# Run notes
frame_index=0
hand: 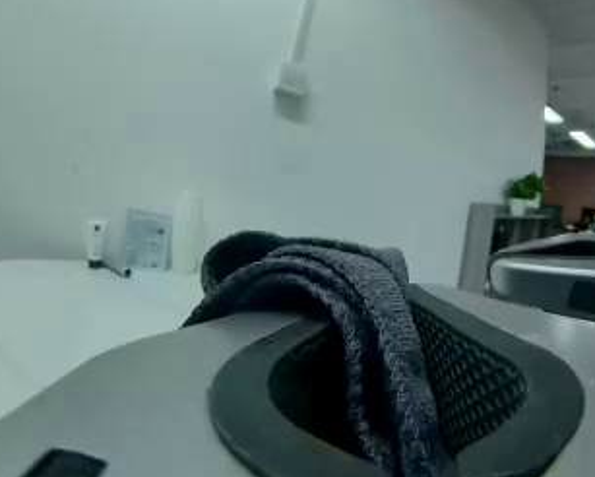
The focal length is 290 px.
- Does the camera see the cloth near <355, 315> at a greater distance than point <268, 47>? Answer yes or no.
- No
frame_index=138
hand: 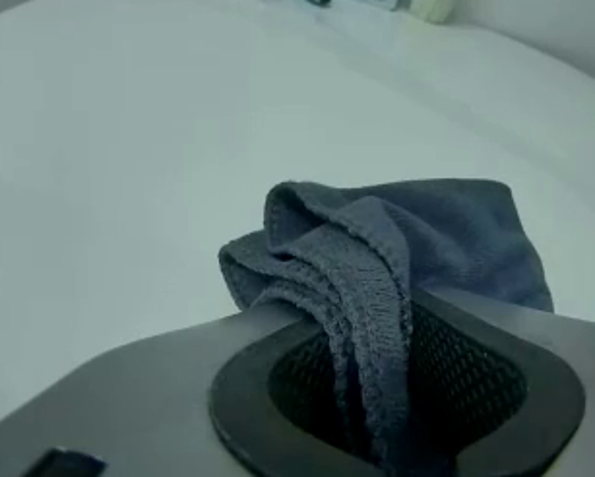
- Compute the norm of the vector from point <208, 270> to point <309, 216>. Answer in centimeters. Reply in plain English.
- About 6 centimeters, straight-line.
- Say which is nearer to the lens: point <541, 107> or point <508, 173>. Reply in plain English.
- point <508, 173>
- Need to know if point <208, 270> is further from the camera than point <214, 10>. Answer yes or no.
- No
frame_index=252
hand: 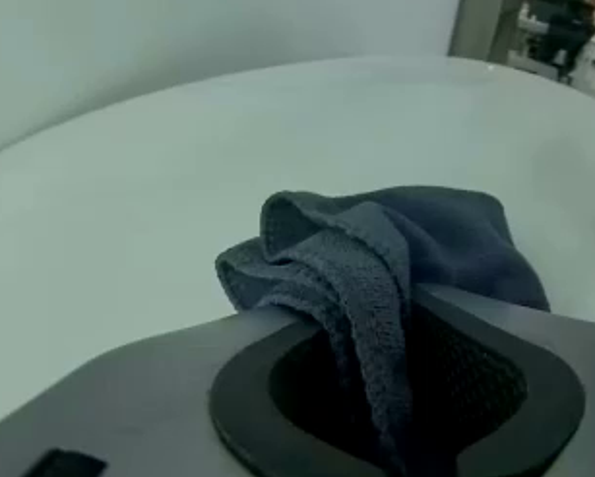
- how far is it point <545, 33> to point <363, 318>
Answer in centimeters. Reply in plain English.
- That's roughly 297 centimeters.
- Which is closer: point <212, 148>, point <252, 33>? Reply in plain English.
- Looks like point <212, 148>.
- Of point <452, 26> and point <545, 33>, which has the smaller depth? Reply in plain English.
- The nearer one is point <452, 26>.
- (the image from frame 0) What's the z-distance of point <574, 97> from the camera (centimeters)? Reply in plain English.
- About 215 centimeters.
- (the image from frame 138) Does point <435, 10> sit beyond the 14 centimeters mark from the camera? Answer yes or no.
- Yes
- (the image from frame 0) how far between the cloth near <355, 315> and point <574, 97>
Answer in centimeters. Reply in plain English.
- Approximately 407 centimeters.
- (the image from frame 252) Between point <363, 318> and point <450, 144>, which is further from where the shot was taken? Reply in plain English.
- Point <450, 144> is the more distant one.
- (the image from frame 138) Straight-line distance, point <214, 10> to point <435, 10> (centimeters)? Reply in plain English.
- Close to 27 centimeters.
